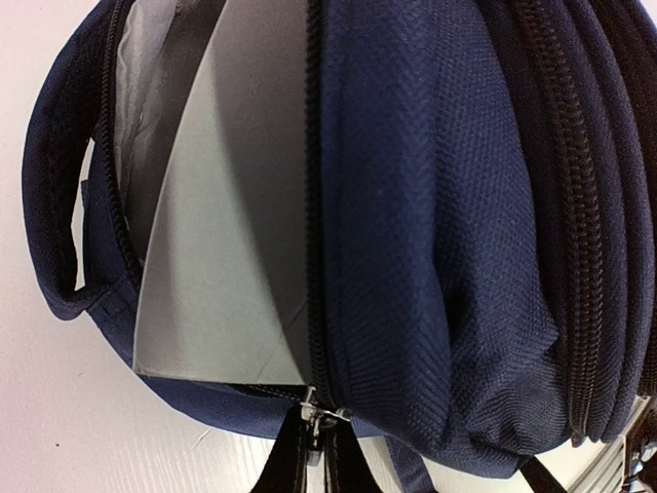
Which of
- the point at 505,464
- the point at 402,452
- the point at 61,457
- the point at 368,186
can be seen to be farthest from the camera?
the point at 402,452

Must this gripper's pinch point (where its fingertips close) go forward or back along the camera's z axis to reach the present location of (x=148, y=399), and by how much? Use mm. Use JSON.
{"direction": "forward", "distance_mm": 63}

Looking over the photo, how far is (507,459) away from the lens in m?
0.082

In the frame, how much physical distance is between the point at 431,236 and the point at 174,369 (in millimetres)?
63

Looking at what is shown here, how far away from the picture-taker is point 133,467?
0.463 feet

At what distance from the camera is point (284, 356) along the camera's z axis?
0.076 meters

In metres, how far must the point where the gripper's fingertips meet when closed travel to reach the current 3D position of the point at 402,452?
0.152

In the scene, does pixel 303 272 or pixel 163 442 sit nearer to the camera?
pixel 303 272

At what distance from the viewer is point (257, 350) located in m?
0.075

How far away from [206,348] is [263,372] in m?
0.014

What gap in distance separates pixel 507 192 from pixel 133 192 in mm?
90

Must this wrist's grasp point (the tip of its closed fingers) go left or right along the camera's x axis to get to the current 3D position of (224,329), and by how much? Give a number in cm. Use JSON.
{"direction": "left", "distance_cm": 2.1}

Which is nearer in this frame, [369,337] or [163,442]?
[369,337]

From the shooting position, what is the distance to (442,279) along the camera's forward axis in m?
0.068

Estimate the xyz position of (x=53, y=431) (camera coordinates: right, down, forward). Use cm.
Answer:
(-14.2, 10.2, 12.9)

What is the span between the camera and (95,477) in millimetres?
131

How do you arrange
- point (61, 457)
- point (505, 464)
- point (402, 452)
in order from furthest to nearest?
point (402, 452)
point (61, 457)
point (505, 464)

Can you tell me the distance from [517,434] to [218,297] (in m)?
0.093

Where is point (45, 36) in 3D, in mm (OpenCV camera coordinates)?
(-206, -153, 175)

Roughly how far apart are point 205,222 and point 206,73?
32 millimetres

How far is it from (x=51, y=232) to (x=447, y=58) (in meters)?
0.106

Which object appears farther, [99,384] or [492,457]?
[99,384]

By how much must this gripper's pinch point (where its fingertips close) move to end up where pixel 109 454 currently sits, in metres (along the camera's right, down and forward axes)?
(-0.112, 0.062, 0.045)

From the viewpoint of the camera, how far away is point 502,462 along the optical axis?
8.1 centimetres

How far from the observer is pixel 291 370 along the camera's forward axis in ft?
0.250

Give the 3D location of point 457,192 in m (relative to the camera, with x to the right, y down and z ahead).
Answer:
(0.026, -0.009, 0.063)

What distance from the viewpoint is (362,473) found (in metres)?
0.060
